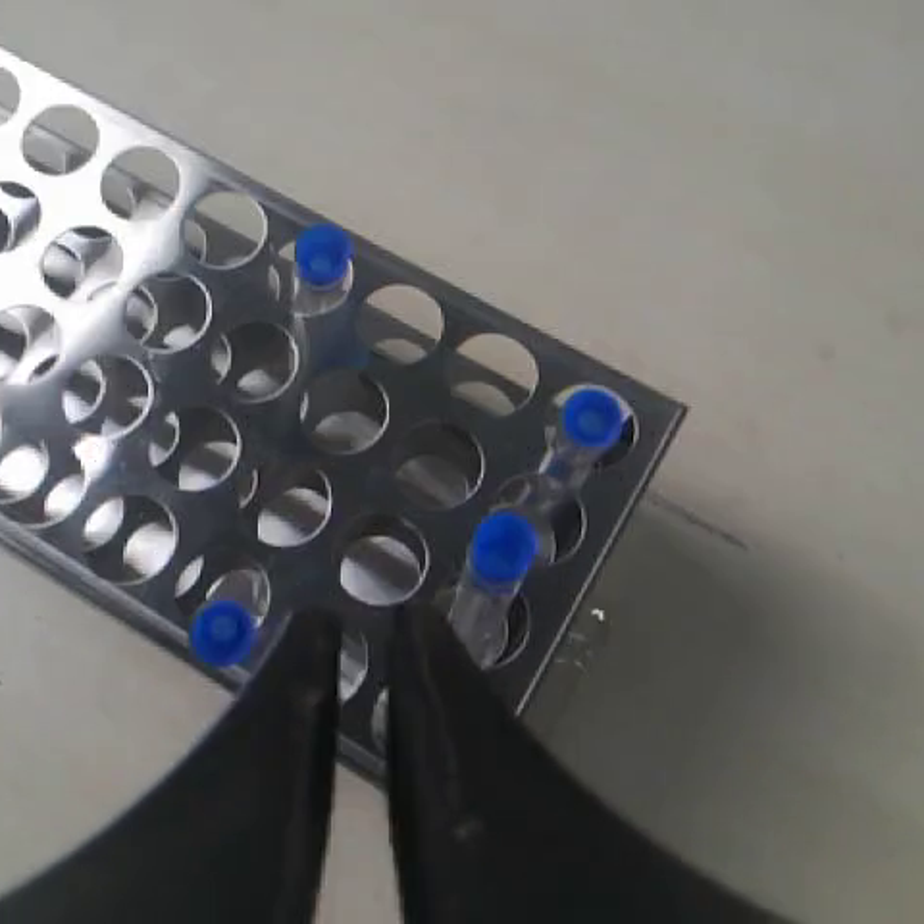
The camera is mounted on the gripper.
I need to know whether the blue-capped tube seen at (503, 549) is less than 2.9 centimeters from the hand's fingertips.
no
